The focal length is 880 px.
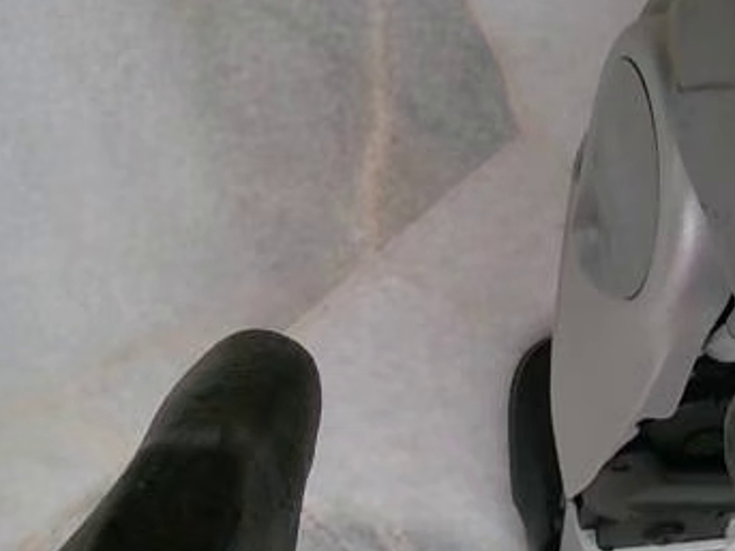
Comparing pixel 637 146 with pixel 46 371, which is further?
pixel 46 371

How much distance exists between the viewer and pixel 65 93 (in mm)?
552

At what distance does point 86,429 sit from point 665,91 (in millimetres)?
457

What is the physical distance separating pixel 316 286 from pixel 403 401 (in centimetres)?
8.8

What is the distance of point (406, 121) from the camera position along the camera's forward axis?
1.735ft

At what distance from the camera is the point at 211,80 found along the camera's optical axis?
542 mm

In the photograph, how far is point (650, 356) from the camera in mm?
213

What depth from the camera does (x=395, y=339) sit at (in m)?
0.53

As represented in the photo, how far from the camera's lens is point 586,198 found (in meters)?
0.24

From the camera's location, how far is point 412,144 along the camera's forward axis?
1.733 ft

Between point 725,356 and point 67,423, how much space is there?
1.458 ft

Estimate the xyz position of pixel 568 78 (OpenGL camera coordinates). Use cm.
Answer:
(11.9, 11.6, -51.7)

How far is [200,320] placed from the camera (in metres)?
0.54

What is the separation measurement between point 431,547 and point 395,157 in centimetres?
23.9

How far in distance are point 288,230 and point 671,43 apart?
0.38 metres

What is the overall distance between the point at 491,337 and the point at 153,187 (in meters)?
0.22

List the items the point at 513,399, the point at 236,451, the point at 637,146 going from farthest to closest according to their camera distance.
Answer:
the point at 513,399 > the point at 637,146 > the point at 236,451

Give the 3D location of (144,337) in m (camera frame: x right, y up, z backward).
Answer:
(-0.134, -0.039, -0.545)

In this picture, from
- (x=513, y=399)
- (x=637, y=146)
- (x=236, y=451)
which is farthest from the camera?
(x=513, y=399)

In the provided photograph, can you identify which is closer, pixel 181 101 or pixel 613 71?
pixel 613 71

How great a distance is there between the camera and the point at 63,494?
21.65 inches

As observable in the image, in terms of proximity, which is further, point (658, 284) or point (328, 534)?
point (328, 534)

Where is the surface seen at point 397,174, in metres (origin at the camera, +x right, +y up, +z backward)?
(0.018, 0.059, -0.529)
